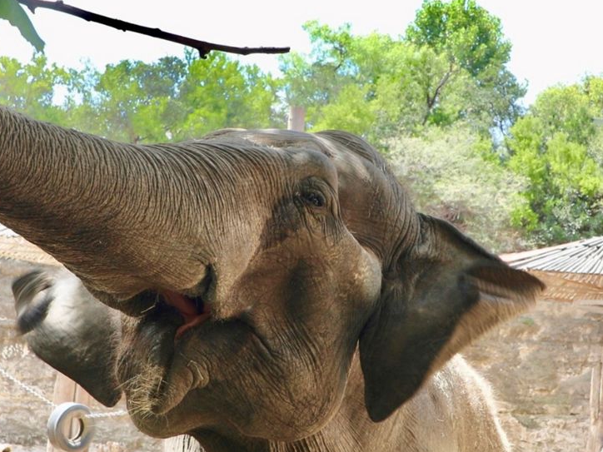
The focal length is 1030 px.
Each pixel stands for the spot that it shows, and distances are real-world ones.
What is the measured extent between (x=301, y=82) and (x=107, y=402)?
106 ft

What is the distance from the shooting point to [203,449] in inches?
85.3

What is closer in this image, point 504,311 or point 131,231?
point 131,231

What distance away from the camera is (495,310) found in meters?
1.99

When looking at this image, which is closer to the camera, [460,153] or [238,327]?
[238,327]

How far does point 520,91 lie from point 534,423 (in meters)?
19.0

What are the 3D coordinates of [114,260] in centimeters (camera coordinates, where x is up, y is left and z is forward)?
(-5, 28, 154)

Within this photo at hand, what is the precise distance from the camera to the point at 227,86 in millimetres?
25849

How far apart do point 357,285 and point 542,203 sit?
2166 cm

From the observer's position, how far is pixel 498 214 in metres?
21.1

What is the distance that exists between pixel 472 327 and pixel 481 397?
941 millimetres

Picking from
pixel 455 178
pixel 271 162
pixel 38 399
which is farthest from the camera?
pixel 455 178

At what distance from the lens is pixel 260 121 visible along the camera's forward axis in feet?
86.5

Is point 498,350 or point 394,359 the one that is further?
point 498,350

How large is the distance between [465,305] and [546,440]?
15338mm

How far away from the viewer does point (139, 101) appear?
24339 millimetres

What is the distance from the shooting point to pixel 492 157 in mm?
26129

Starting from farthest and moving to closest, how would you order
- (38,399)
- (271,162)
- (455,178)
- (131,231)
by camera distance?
(455,178) > (38,399) > (271,162) > (131,231)

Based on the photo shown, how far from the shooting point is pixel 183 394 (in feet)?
5.59

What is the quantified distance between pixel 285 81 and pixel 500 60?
7.68 metres

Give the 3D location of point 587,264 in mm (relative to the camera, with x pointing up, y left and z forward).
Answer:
(-346, -2564, 9435)

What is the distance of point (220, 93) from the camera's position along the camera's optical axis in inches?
1003

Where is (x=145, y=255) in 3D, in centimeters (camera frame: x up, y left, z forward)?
(-5, 24, 155)
